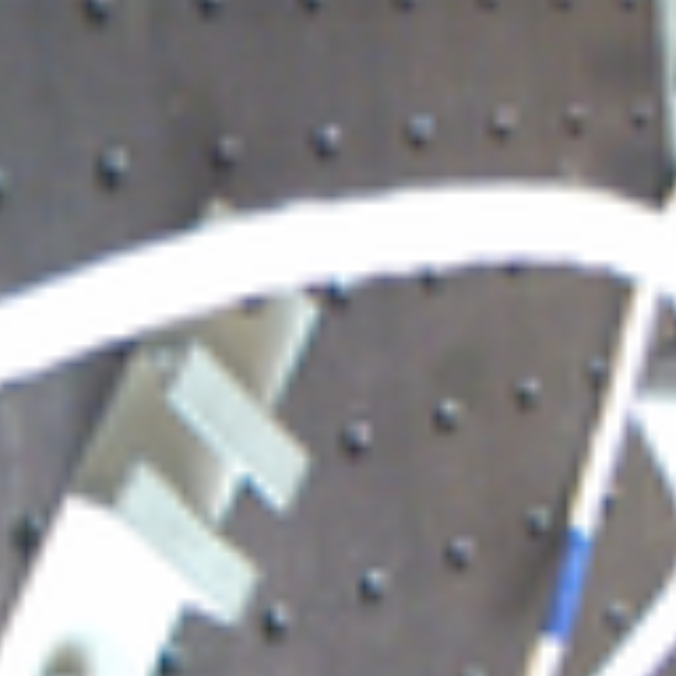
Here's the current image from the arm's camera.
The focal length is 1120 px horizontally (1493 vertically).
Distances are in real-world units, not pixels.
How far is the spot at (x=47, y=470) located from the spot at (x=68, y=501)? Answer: 0.6 centimetres
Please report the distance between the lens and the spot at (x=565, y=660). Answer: 28.3 centimetres
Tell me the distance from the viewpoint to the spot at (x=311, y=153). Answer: 24.7 centimetres
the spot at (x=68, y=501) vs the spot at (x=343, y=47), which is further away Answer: The spot at (x=343, y=47)
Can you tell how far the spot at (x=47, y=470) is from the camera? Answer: 21.4 centimetres
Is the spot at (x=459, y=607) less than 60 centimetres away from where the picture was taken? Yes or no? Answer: Yes
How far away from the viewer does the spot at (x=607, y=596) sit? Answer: 29.1 centimetres
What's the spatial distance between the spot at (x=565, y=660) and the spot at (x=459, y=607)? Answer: 3.7 centimetres
